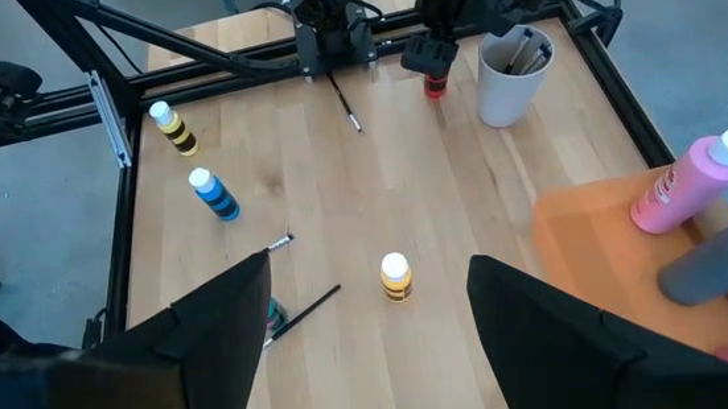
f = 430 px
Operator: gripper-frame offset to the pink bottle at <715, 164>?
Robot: 0.343 m to the right, 0.052 m down, 0.285 m forward
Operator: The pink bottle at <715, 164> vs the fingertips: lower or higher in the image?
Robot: Higher
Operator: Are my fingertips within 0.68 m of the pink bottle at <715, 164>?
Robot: Yes
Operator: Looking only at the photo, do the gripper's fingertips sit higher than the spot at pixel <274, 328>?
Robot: Yes
